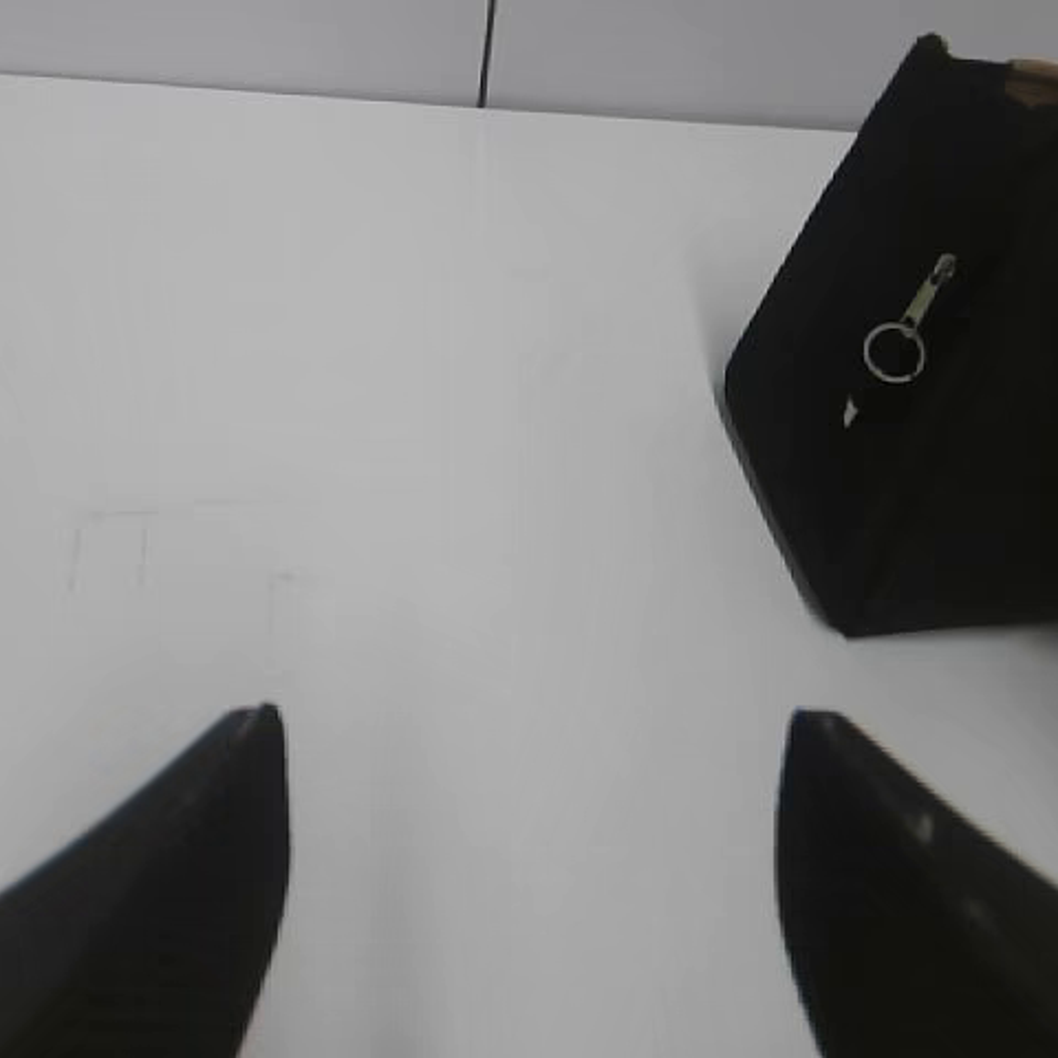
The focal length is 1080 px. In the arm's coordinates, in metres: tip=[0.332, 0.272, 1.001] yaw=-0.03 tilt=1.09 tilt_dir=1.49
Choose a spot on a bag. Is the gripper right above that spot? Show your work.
Bag: pixel (953, 463)
Where the gripper would land: below the picture
Gap right in the picture: about 0.152 m
Gap up in the picture: about 0.190 m
Picture right, in the arm's axes = (cos(yaw), sin(yaw)) = (cos(-0.03), sin(-0.03)) = (1.000, -0.030)
Picture up, in the arm's axes = (-sin(yaw), cos(yaw)) = (0.030, 1.000)
Move = gap right * picture right + gap up * picture up = 0.152 * (1.000, -0.030) + 0.190 * (0.030, 1.000) = (0.158, 0.185) m
Target = tip + move = (0.332, 0.272) + (0.158, 0.185) = (0.490, 0.457) m
Distance to move = sqrt(0.158^2 + 0.185^2) = 0.243 m
Lined up (within 0.02 m)? 0.243 >= 0.02, so no
